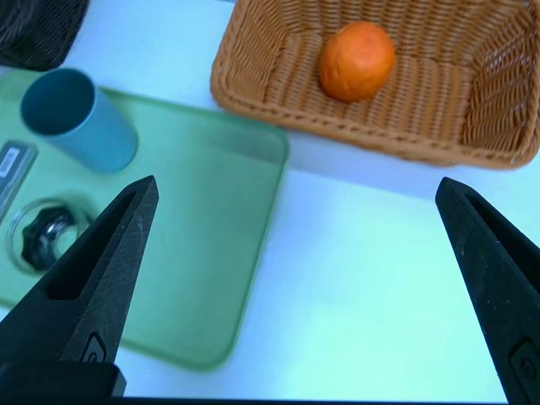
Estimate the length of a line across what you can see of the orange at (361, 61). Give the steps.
True size ≈ 7.3 cm
Endpoints: (318, 61), (394, 61)
Size in the image = 394 − 318 = 76 px
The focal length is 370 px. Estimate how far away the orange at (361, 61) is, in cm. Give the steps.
Depth = focal length × true size / size in the image = 370 × 7.3 / 76 = 35.5 cm
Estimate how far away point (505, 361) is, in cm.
8.2
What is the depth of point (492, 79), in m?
0.378
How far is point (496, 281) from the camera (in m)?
0.086
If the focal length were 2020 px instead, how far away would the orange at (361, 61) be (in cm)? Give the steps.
Depth = focal length × true size / size in the image = 2020 × 7.3 / 76 = 194.0 cm
